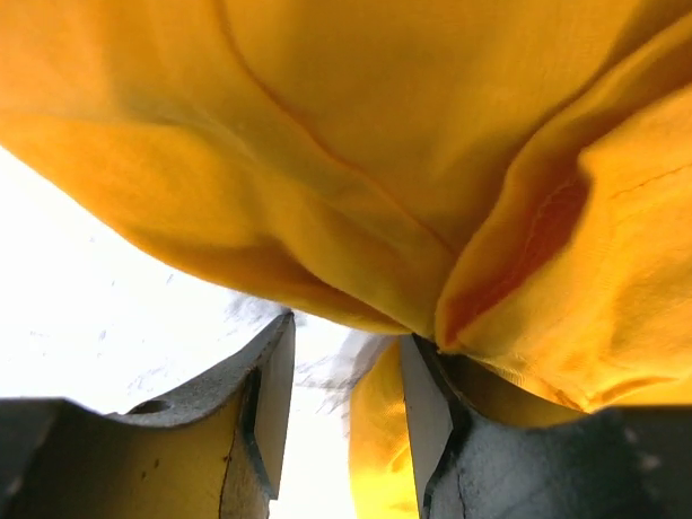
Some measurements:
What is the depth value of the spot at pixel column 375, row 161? 109 millimeters
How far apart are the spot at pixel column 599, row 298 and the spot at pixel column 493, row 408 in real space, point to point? 66 millimeters
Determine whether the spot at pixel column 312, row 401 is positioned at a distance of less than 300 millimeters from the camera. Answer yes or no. yes
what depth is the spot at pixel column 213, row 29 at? 88 millimeters
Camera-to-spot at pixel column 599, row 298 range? 117 millimeters
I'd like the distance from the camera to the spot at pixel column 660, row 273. 115 millimeters
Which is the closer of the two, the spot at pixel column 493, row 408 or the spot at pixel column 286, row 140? the spot at pixel column 493, row 408
